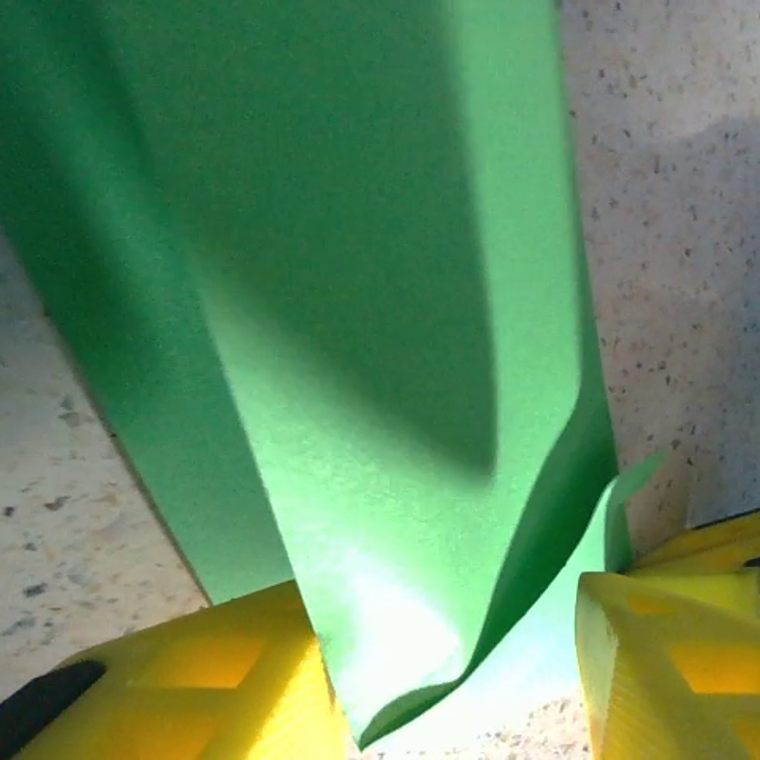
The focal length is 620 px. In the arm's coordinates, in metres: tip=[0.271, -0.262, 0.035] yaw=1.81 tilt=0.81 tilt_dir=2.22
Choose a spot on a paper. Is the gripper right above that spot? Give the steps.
Paper: pixel (382, 364)
Spot straight below the gripper: (390, 561)
Offset right in the image ~ 0.000 m
Offset up in the image ~ 0.035 m
Image right, in the arm's axes = (cos(yaw), sin(yaw)) = (cos(1.81), sin(1.81)) = (-0.237, 0.972)
Image up, in the arm's axes = (-sin(yaw), cos(yaw)) = (-0.972, -0.237)
Move = offset right * image right + offset up * image up = 0.000 * (-0.237, 0.972) + 0.035 * (-0.972, -0.237) = (-0.034, -0.008) m
Goal = tip + move = (0.271, -0.262) + (-0.034, -0.008) = (0.237, -0.270) m
Distance to move = sqrt((-0.034)**2 + (-0.008)**2) = 0.035 m
Lined up (within 0.02 m)? 0.035 >= 0.02, so no
